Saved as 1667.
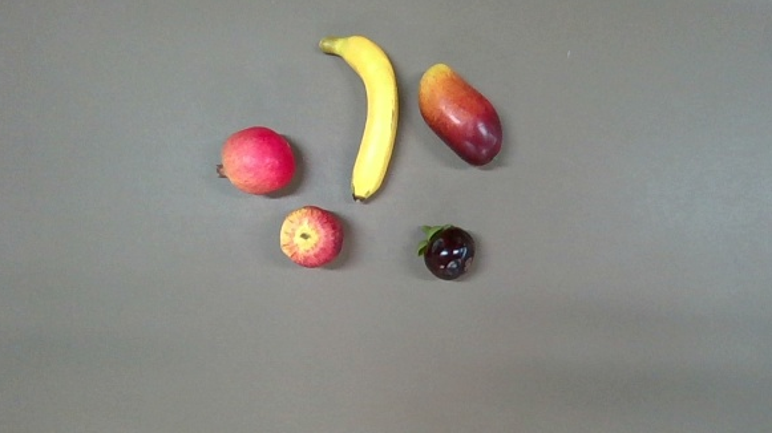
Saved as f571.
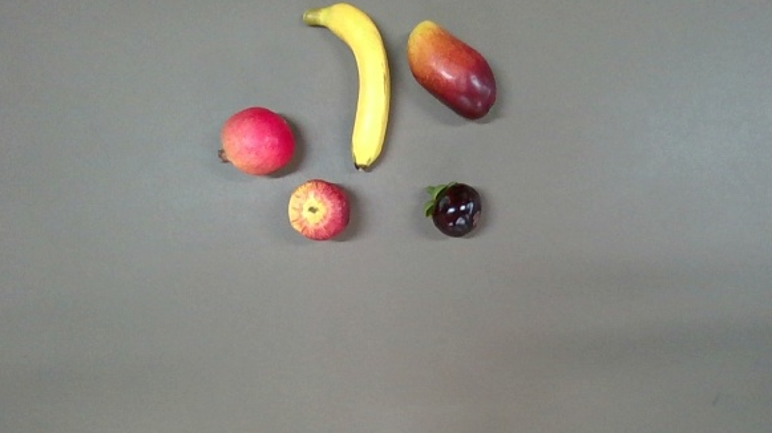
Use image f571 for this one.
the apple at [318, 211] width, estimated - 68 mm
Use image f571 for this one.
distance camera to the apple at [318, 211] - 573 mm
